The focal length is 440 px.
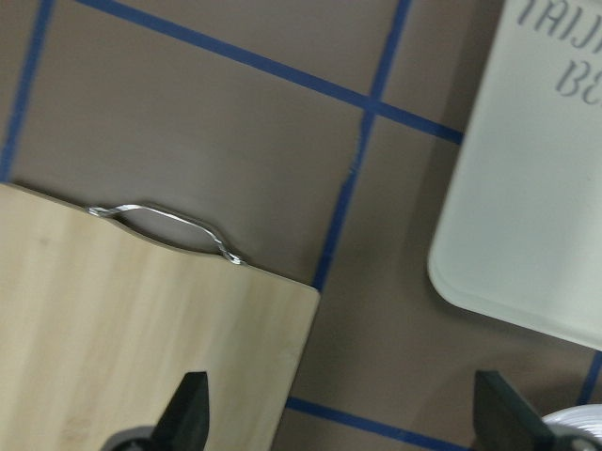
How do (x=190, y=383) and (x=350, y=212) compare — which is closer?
(x=190, y=383)

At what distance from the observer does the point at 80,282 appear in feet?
1.114

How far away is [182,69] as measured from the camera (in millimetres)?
345

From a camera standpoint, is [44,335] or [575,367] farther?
[575,367]

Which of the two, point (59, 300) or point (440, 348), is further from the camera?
point (440, 348)

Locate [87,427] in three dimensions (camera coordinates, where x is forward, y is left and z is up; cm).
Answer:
(35.3, 17.8, -16.6)

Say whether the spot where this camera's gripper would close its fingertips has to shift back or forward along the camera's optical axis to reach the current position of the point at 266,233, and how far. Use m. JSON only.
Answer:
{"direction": "forward", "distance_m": 0.197}

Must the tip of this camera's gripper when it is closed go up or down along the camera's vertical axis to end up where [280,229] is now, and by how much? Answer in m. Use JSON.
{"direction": "up", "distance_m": 0.054}

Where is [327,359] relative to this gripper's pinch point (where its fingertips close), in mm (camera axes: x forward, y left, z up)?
(205, -7, -55)

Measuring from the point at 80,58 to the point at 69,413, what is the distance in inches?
11.21

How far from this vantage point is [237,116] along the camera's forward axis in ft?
1.154

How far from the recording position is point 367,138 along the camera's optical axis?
354 millimetres

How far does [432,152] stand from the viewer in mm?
356

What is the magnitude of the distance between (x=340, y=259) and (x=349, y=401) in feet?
0.403

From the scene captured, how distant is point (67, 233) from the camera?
33.5 cm

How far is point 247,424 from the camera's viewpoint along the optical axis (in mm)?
366

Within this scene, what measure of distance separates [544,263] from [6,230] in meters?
0.433

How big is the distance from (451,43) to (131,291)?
322 millimetres

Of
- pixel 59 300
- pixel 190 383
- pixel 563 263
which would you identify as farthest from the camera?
pixel 563 263

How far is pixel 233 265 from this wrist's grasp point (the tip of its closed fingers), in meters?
0.206

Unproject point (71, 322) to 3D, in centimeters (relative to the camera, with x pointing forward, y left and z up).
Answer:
(34.3, 18.5, -7.8)

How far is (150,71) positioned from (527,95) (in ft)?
0.997

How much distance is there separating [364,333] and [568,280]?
0.589 ft

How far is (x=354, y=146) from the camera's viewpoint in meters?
0.355

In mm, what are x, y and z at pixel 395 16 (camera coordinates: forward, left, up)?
(343, -71, 165)

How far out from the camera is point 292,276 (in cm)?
35.9

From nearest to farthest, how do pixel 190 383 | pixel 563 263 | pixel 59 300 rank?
pixel 190 383 < pixel 59 300 < pixel 563 263
